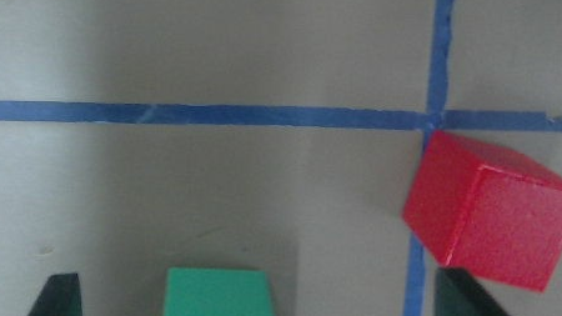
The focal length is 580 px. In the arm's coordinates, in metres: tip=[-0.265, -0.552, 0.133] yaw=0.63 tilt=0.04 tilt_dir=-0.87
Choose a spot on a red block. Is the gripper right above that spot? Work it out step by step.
Red block: pixel (492, 214)
Where the gripper would land: (234, 155)
Error right in the image ≈ 0.103 m
Error up in the image ≈ -0.013 m
Image right, in the arm's axes = (cos(yaw), sin(yaw)) = (cos(0.63), sin(0.63)) = (0.808, 0.589)
Image up, in the arm's axes = (-sin(yaw), cos(yaw)) = (-0.589, 0.808)
Move = error right × image right + error up × image up = 0.103 × (0.808, 0.589) + (-0.013) × (-0.589, 0.808) = (0.091, 0.050) m
Goal = tip + move = (-0.265, -0.552) + (0.091, 0.050) = (-0.174, -0.502) m
Length of the move = √(0.091² + 0.050²) = 0.104 m
Lined up (within 0.02 m)? 0.104 ≥ 0.02, so no
